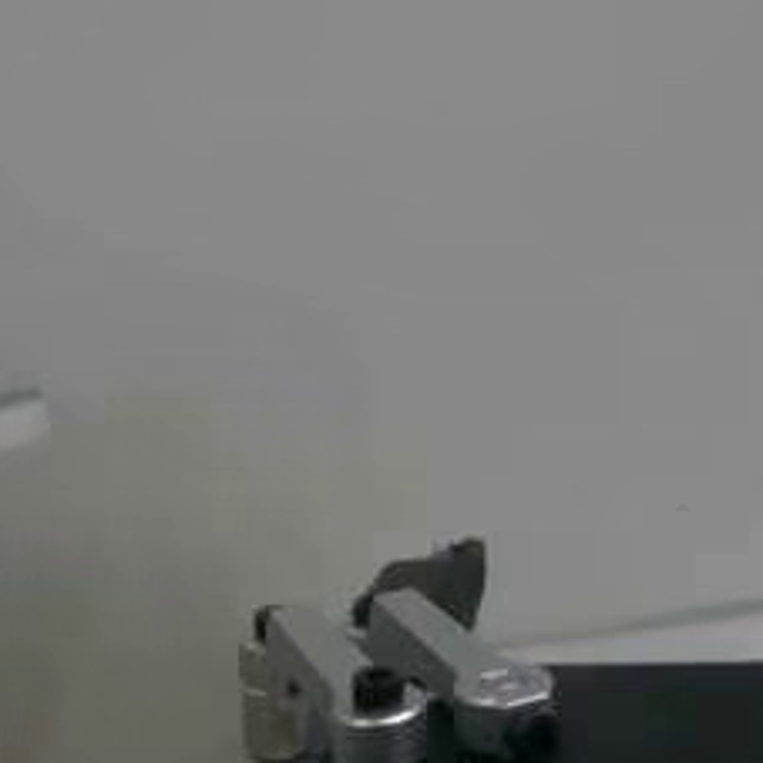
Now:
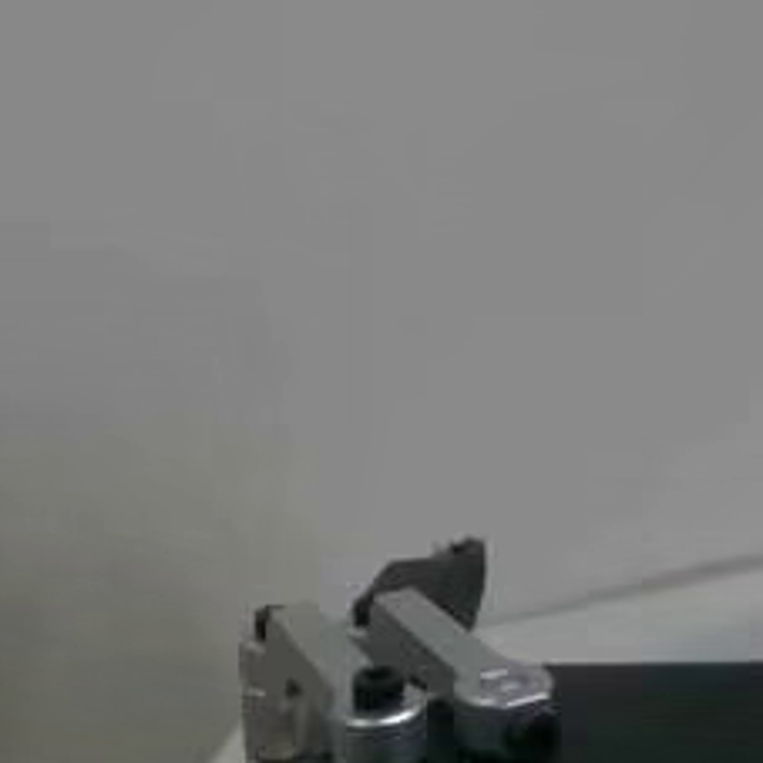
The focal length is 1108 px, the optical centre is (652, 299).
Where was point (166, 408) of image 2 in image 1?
[223, 407]
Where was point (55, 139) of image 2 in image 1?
[132, 136]
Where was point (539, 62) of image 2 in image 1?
[612, 85]
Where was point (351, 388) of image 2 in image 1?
[405, 398]
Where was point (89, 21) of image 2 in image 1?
[171, 22]
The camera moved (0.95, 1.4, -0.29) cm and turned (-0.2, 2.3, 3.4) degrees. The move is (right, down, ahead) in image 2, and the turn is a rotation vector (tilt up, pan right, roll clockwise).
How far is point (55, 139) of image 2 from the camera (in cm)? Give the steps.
Match in image 1: (132, 136)
Lens distortion: small
Without the rotation = (132, 136) rotated by (0.2, -2.3, -3.4) degrees = (67, 162)
Shift in y = 162 - 139 = 23 px
Pixels from centre = 162 - 299 = -137 px
Depth = (focal length * move down - pixels from centre * move ahead) / shift = (1108 * 1.4 - (-137) * (-0.29)) / 23 = (1551.2 - 39.73) / 23 = 1511.47 / 23 = 65.7 cm
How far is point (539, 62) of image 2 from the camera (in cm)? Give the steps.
Match in image 1: (612, 85)
Lens distortion: small
Without the rotation = (612, 85) rotated by (0.2, -2.3, -3.4) degrees = (555, 85)
Shift in y = 85 - 62 = 23 px
Pixels from centre = 85 - 299 = -214 px
Depth = (focal length * move down - pixels from centre * move ahead) / shift = (1108 * 1.4 - (-214) * (-0.29)) / 23 = (1551.2 - 62.06) / 23 = 1489.14 / 23 = 64.7 cm
